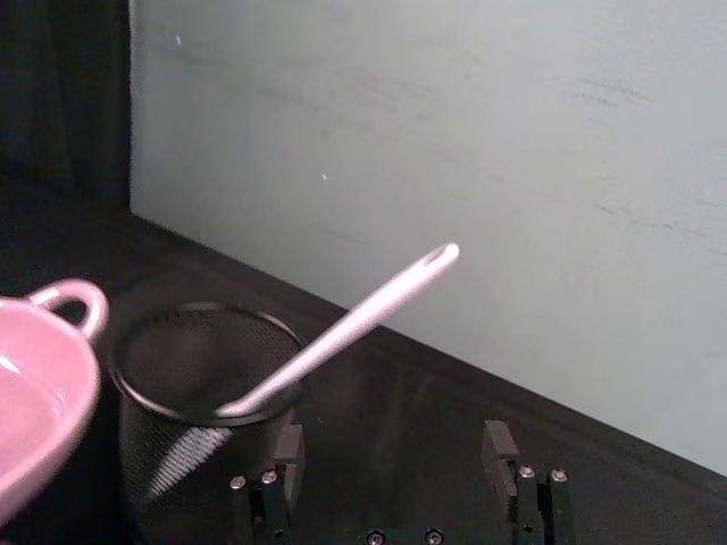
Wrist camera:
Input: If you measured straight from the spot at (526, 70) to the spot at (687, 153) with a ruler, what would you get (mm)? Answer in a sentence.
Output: Between the spot at (526, 70) and the spot at (687, 153), the distance is 235 mm.
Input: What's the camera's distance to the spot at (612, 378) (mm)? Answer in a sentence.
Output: The spot at (612, 378) has a depth from the camera of 709 mm.
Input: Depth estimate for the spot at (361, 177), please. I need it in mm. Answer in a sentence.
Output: The scene depth at the spot at (361, 177) is 743 mm.
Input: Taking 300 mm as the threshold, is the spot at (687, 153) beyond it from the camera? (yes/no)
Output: Yes.
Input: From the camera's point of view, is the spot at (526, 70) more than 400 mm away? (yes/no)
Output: Yes.
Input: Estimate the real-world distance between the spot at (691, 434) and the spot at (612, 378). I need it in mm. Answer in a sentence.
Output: The spot at (691, 434) and the spot at (612, 378) are 145 mm apart.
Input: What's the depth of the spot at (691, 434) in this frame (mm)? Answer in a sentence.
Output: As far as I can tell, the spot at (691, 434) is 696 mm from the camera.
